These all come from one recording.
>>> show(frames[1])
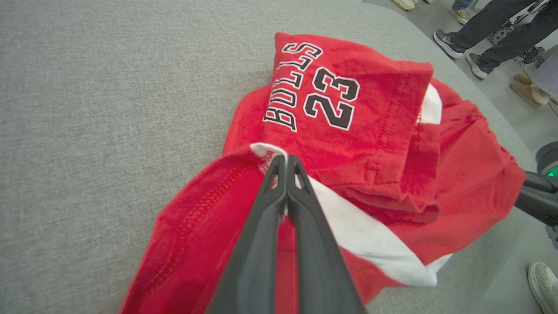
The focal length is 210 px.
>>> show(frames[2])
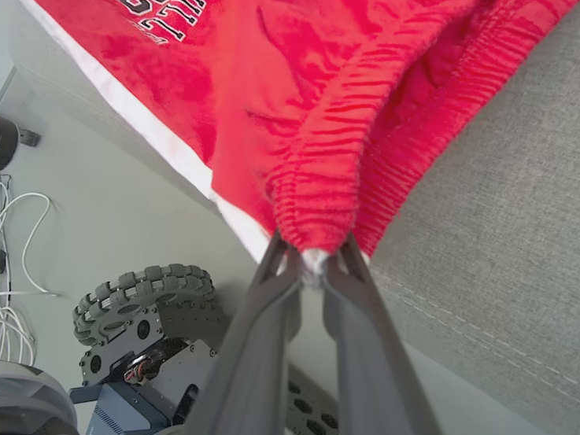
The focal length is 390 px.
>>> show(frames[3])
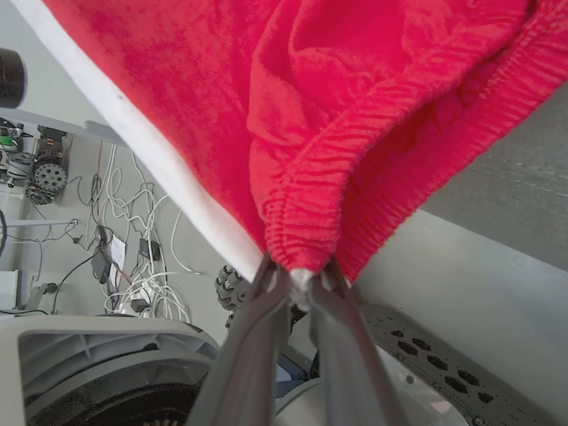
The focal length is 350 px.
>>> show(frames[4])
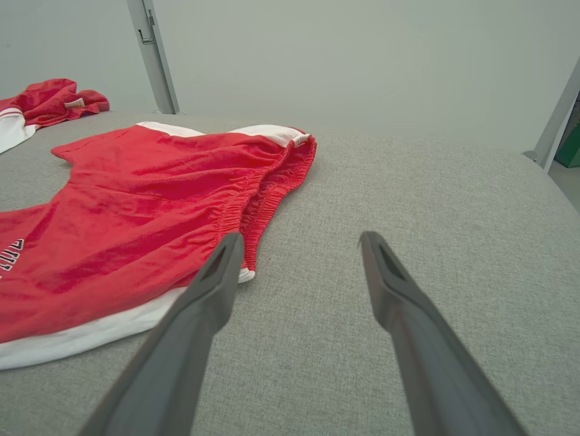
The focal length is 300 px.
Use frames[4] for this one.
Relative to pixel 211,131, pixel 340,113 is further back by 28.4 cm.
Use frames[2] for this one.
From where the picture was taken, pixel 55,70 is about 39.0 cm away.
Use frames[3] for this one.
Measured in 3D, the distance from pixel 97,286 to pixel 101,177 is 51.4 cm.
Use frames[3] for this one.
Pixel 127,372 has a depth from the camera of 22.2 cm.
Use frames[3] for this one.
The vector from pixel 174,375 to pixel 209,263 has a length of 69.5 cm.
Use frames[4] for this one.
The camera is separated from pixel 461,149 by 41.1 cm.
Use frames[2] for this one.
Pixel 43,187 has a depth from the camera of 99.0 cm.
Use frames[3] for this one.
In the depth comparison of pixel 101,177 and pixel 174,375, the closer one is pixel 174,375.
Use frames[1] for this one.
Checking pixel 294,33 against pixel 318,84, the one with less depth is pixel 318,84.
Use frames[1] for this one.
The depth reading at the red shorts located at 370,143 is 12.9 cm.
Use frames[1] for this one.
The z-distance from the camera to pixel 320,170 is 12.4 cm.
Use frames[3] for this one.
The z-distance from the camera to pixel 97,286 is 154.0 cm.
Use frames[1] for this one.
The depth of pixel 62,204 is 9.8 cm.
